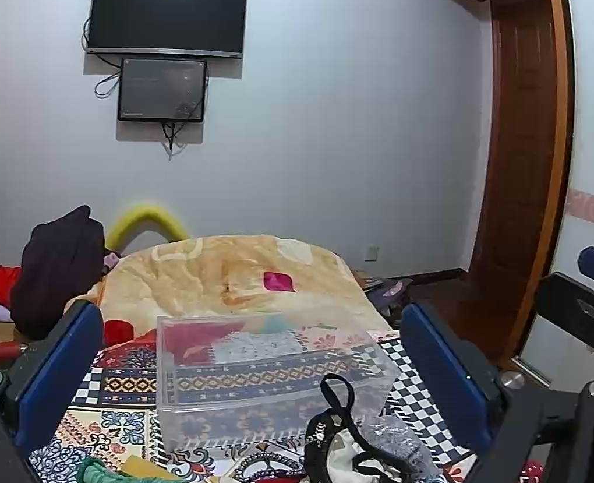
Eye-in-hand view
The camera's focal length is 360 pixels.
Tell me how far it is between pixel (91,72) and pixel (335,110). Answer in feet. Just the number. 4.1
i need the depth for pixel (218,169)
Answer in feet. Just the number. 5.5
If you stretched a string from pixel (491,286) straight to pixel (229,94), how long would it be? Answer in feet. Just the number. 6.8
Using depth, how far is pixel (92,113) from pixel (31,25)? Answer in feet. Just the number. 1.9
